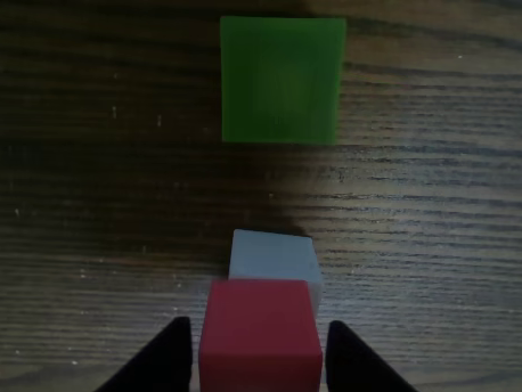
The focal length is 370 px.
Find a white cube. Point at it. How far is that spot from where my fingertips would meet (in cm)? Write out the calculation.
Where the fingertips would meet: pixel (254, 342), depth: about 9.6 cm
White cube: pixel (276, 261), depth: about 10.4 cm
Ahead = object depth - fingertip depth = 10.4 - 9.6 = 0.8 cm
Right of the fingertips: about 0.6 cm
Down from the fingertips: about -2.0 cm
Straight-line distance = sqrt(ahead^2 + right^2 + down^2) = sqrt(0.8^2 + 0.6^2 + (-2.0)^2) = 2.2 cm
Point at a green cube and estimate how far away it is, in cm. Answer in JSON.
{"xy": [280, 78], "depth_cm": 7.7}
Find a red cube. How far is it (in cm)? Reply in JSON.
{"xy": [261, 349], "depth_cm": 7.4}
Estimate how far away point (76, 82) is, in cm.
10.3
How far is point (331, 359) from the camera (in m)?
0.086
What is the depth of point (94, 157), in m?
0.111
